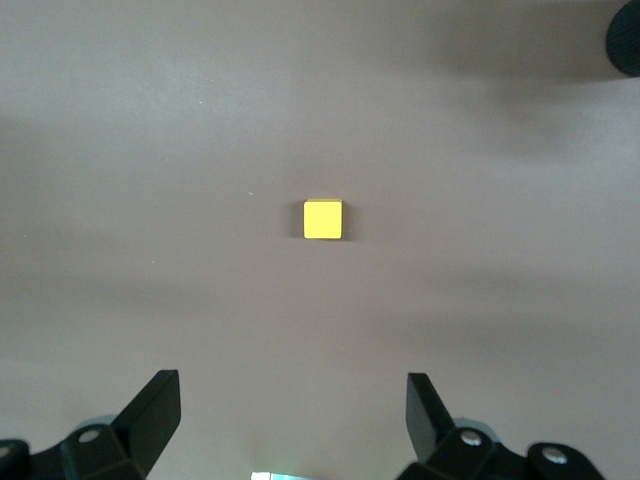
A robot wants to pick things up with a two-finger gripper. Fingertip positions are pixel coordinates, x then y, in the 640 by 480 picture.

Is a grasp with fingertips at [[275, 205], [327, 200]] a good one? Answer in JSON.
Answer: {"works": false, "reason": "finger_hits_object"}

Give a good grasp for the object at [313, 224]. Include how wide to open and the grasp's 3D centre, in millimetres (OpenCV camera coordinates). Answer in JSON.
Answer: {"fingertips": [[299, 216], [348, 216]], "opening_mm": 68, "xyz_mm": [2, -35, 544]}

